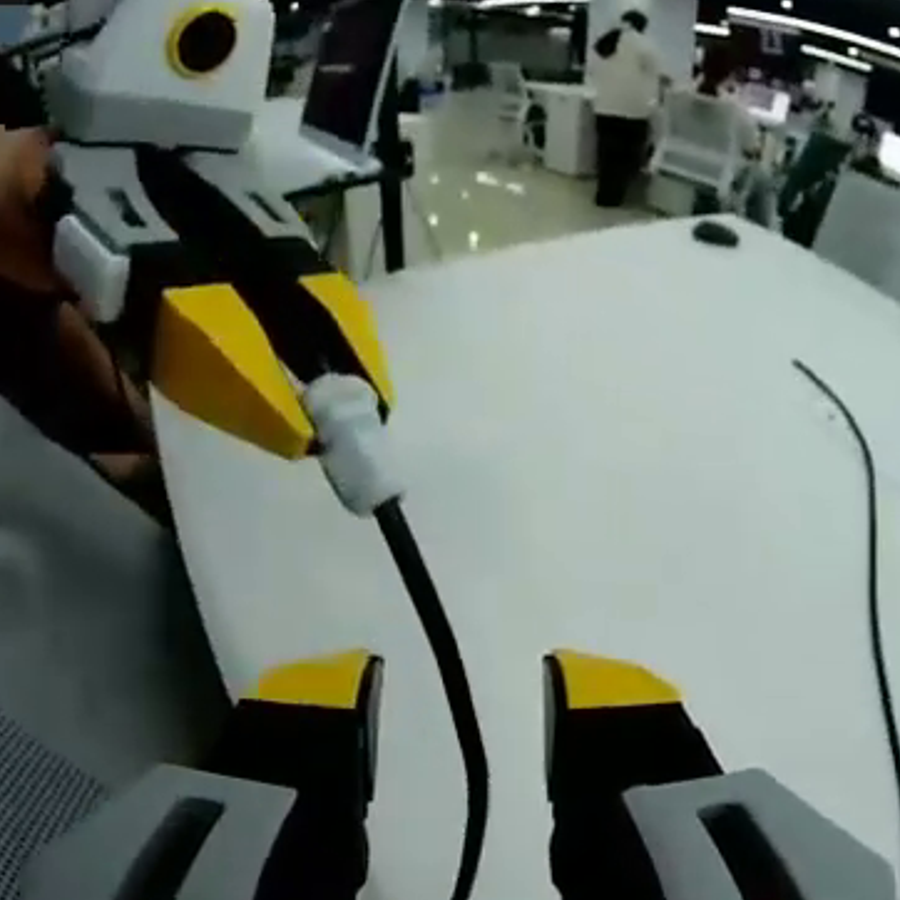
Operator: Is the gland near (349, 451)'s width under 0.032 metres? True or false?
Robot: True.
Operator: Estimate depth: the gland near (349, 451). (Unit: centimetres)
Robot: Around 11.8 centimetres.
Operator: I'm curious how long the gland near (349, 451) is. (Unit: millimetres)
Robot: Around 33 millimetres.
